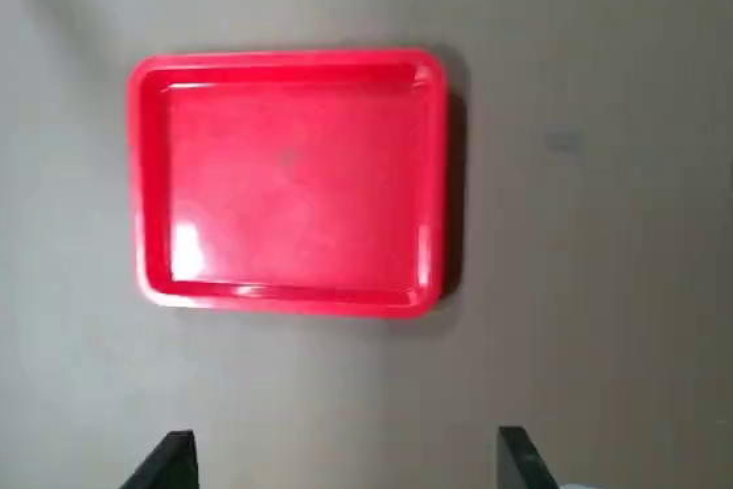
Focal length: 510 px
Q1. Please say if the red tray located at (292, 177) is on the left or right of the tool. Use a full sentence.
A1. Relative to my fingers, the red tray located at (292, 177) is on my left.

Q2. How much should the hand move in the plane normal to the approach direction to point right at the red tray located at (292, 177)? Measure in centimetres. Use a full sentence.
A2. The alignment correction needed for the red tray located at (292, 177) in the gripper's own frame is 8.6 centimetres to the left and 8.9 centimetres up.

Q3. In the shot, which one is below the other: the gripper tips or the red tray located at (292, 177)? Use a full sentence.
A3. In the shot, the gripper tips are below the red tray located at (292, 177).

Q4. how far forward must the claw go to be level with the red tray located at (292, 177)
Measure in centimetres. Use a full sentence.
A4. The forward distance from the fingertips along the tool axis to the red tray located at (292, 177) is 40.5 centimetres.

